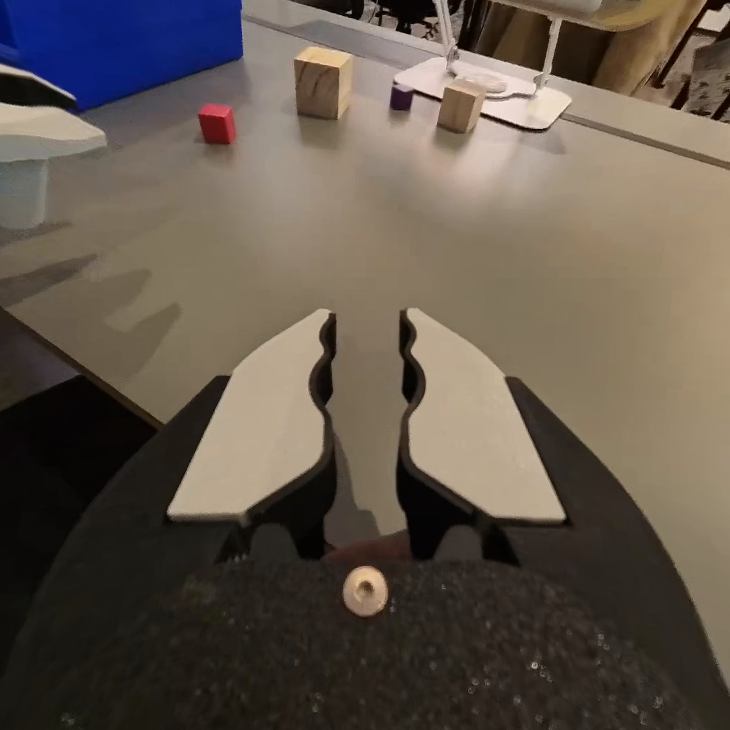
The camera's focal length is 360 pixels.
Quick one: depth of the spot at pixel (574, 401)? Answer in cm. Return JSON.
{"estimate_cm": 21.5}
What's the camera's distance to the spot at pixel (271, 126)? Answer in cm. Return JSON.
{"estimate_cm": 37.7}
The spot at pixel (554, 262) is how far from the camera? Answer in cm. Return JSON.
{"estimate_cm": 28.7}
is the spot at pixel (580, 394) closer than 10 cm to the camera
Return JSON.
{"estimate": false}
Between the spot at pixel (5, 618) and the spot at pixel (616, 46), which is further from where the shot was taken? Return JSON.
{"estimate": "spot at pixel (616, 46)"}
